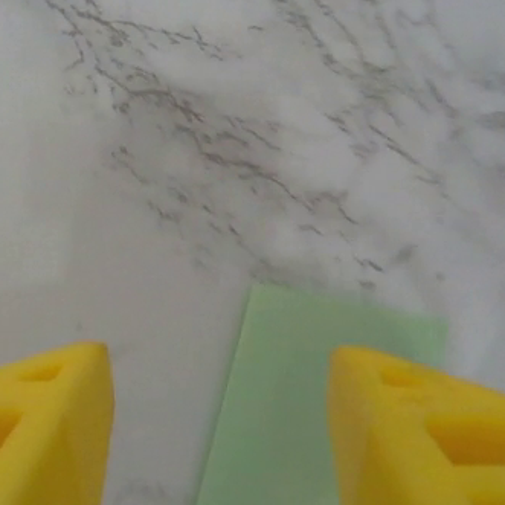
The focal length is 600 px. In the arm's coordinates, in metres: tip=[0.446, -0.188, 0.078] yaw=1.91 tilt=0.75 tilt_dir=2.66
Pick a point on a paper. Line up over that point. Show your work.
Paper: pixel (316, 437)
Spot straight below the gripper: (72, 298)
Error right in the image ≈ 0.083 m
Error up in the image ≈ -0.056 m
Image right, in the arm's axes = (cos(yaw), sin(yaw)) = (cos(1.91), sin(1.91)) = (-0.333, 0.943)
Image up, in the arm's axes = (-sin(yaw), cos(yaw)) = (-0.943, -0.333)
Move = error right × image right + error up × image up = 0.083 × (-0.333, 0.943) + (-0.056) × (-0.943, -0.333) = (0.025, 0.097) m
New position = tip + move = (0.446, -0.188) + (0.025, 0.097) = (0.471, -0.091) m
Distance to move = √(0.025² + 0.097²) = 0.100 m
Lined up before the move (within 0.02 m)? 0.100 ≥ 0.02, so no
